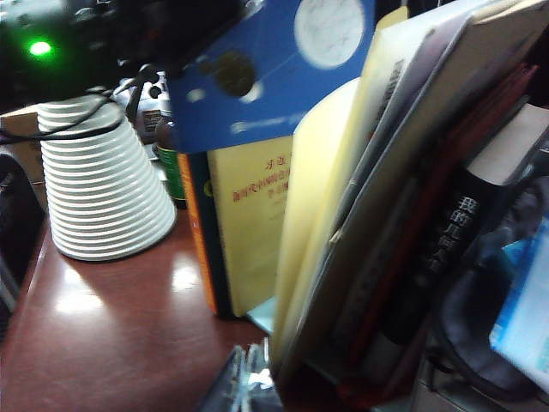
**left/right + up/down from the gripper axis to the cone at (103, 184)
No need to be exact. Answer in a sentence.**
The alignment correction needed for the cone at (103, 184) in the gripper's own frame is 22 centimeters left and 15 centimeters down.

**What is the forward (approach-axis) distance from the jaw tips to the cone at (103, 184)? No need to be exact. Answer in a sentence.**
The forward distance from the fingertips along the gripper's pointing direction to the cone at (103, 184) is 36 centimeters.

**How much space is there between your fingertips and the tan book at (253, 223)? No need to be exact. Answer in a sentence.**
Right now, the tan book at (253, 223) is 29 centimeters from the gripper tips.

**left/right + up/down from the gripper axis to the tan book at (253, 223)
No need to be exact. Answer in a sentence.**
The in-plane displacement from the gripper axis to the tan book at (253, 223) amounts to 2 centimeters left and 14 centimeters down.

